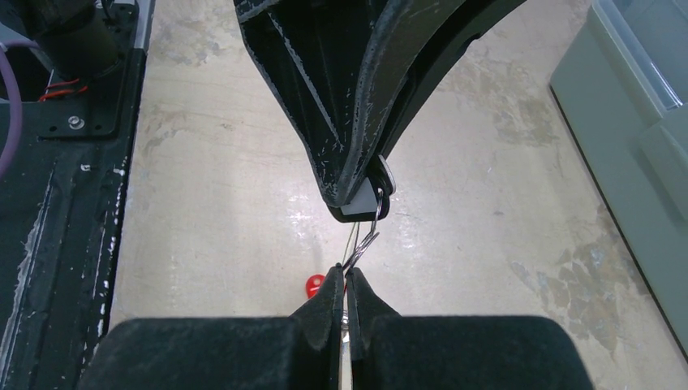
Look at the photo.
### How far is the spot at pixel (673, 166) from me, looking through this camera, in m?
Around 0.296m.

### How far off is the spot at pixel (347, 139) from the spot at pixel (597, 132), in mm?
Close to 387mm.

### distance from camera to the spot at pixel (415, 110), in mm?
Depth: 123mm.

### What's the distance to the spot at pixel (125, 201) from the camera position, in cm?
It's 33.2cm away.

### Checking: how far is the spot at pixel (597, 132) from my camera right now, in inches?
The camera is 15.3in from the spot at pixel (597, 132).

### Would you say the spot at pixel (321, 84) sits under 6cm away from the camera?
Nope

